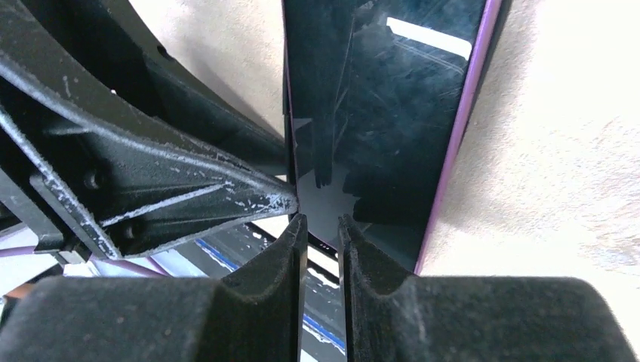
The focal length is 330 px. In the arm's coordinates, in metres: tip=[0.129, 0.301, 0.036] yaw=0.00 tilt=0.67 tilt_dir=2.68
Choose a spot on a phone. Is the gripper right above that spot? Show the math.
Phone: pixel (385, 56)
Going straight down, the gripper lands at: (336, 206)
Gap right in the picture ≈ 0.018 m
Gap up in the picture ≈ 0.072 m
Picture right, in the arm's axes = (cos(yaw), sin(yaw)) = (cos(0.00), sin(0.00)) = (1.000, 0.000)
Picture up, in the arm's axes = (-sin(yaw), cos(yaw)) = (0.000, 1.000)
Move = gap right · picture right + gap up · picture up = 0.018 · (1.000, 0.000) + 0.072 · (0.000, 1.000) = (0.018, 0.072) m
New position = tip + move = (0.129, 0.301) + (0.018, 0.072) = (0.147, 0.373) m
Length of the move = √(0.018² + 0.072²) = 0.074 m
Lined up (within 0.02 m)? 0.074 ≥ 0.02, so no
